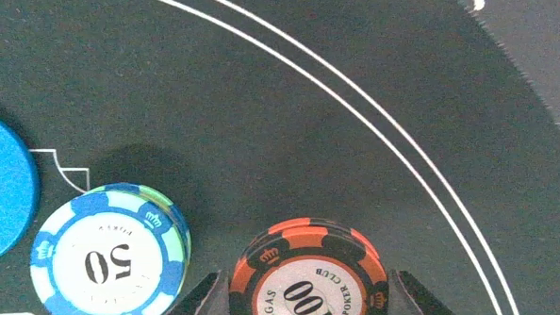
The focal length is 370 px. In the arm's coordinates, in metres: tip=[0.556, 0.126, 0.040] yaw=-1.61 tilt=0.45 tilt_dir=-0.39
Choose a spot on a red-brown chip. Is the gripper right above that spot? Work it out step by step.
Red-brown chip: pixel (309, 297)
Spot straight below the gripper: (308, 290)
Offset right in the picture ≈ -0.001 m
Offset up in the picture ≈ 0.001 m
Picture right, in the arm's axes = (cos(yaw), sin(yaw)) = (cos(-1.61), sin(-1.61)) = (-0.039, -0.999)
Picture up, in the arm's axes = (-sin(yaw), cos(yaw)) = (0.999, -0.039)
Move = offset right · picture right + offset up · picture up = -0.001 · (-0.039, -0.999) + 0.001 · (0.999, -0.039) = (0.001, 0.001) m
New position = tip + move = (0.556, 0.126) + (0.001, 0.001) = (0.557, 0.127) m
Distance to move = √(0.001² + 0.001²) = 0.001 m
Lined up (within 0.02 m)? 0.001 < 0.02, so yes
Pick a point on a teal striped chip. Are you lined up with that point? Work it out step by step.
Teal striped chip: pixel (105, 271)
Spot straight below the gripper: (308, 290)
Offset right in the picture ≈ -0.054 m
Offset up in the picture ≈ 0.003 m
Picture right, in the arm's axes = (cos(yaw), sin(yaw)) = (cos(-1.61), sin(-1.61)) = (-0.039, -0.999)
Picture up, in the arm's axes = (-sin(yaw), cos(yaw)) = (0.999, -0.039)
Move = offset right · picture right + offset up · picture up = -0.054 · (-0.039, -0.999) + 0.003 · (0.999, -0.039) = (0.005, 0.054) m
New position = tip + move = (0.556, 0.126) + (0.005, 0.054) = (0.561, 0.180) m
Distance to move = √(0.005² + 0.054²) = 0.054 m
Lined up (within 0.02 m)? 0.054 ≥ 0.02, so no
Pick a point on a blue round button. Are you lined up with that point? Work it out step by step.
Blue round button: pixel (14, 187)
Spot straight below the gripper: (308, 290)
Offset right in the picture ≈ -0.082 m
Offset up in the picture ≈ 0.026 m
Picture right, in the arm's axes = (cos(yaw), sin(yaw)) = (cos(-1.61), sin(-1.61)) = (-0.039, -0.999)
Picture up, in the arm's axes = (-sin(yaw), cos(yaw)) = (0.999, -0.039)
Move = offset right · picture right + offset up · picture up = -0.082 · (-0.039, -0.999) + 0.026 · (0.999, -0.039) = (0.029, 0.081) m
New position = tip + move = (0.556, 0.126) + (0.029, 0.081) = (0.585, 0.207) m
Distance to move = √(0.029² + 0.081²) = 0.086 m
Lined up (within 0.02 m)? 0.086 ≥ 0.02, so no
